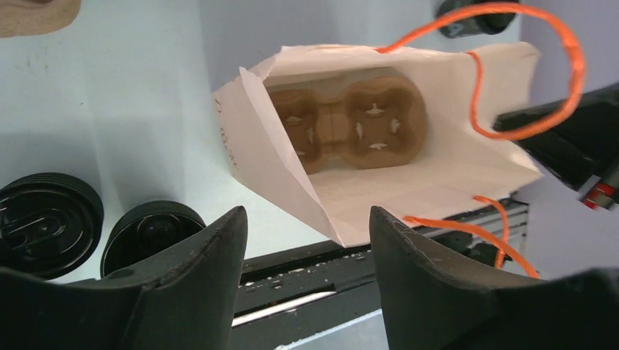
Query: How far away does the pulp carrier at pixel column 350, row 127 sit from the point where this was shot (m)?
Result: 0.362
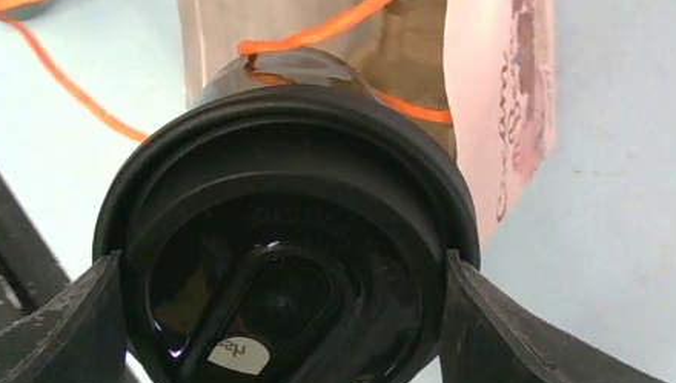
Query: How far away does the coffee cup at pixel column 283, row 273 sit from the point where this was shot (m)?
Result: 0.137
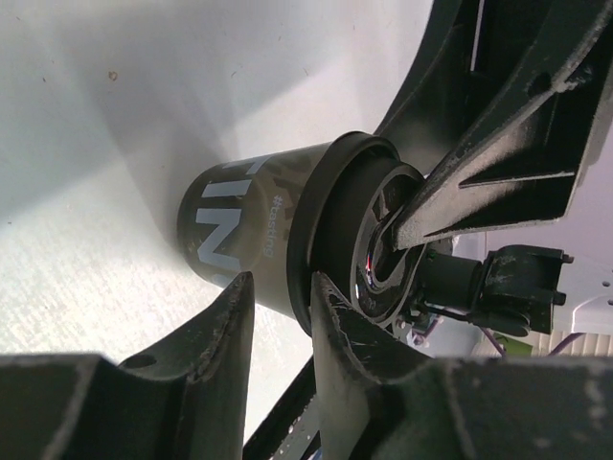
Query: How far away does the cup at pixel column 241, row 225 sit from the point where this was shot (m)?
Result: 0.171
